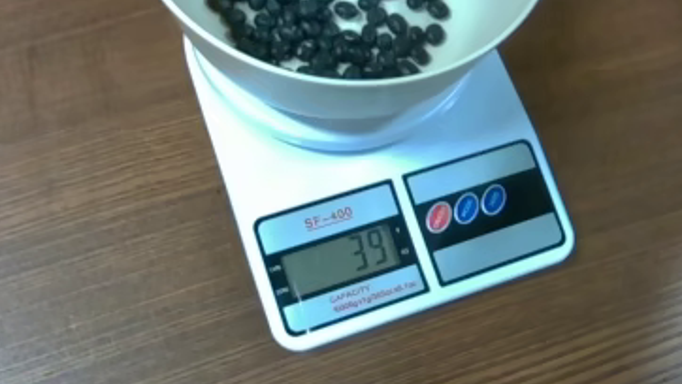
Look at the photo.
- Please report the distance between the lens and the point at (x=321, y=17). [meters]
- 0.293 meters or so.
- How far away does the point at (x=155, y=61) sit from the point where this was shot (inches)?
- Approximately 12.9 inches.
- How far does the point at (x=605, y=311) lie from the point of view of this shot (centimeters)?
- 29.7 centimeters, roughly.
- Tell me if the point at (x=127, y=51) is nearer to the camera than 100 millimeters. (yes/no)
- No.
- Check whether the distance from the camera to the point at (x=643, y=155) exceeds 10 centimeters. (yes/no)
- Yes.
